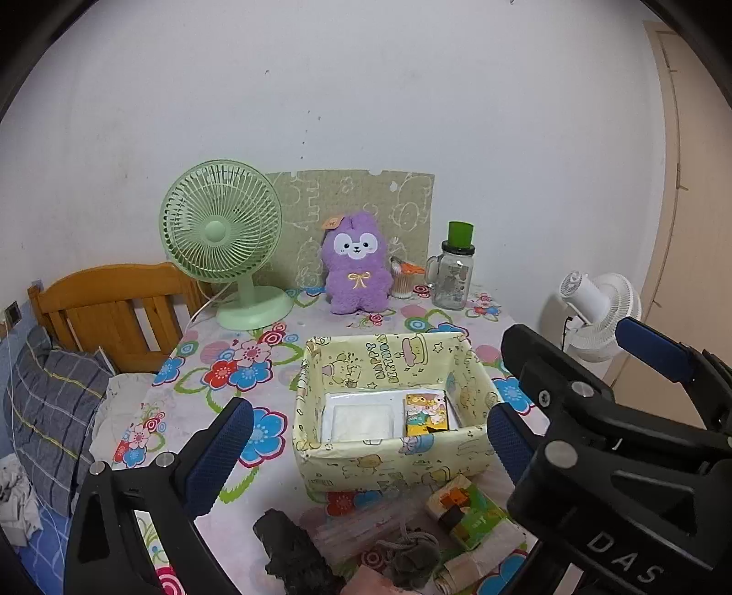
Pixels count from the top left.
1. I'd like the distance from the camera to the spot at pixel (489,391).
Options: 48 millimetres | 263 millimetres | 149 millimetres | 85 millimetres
263 millimetres
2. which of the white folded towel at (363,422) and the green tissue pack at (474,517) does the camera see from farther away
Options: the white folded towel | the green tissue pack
the white folded towel
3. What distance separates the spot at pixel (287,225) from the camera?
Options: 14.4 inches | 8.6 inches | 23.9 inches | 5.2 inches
23.9 inches
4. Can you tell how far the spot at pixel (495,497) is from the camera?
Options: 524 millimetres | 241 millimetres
241 millimetres
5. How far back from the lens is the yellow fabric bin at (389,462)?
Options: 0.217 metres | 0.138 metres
0.217 metres
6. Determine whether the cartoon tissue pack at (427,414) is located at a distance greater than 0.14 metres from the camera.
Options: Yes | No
Yes
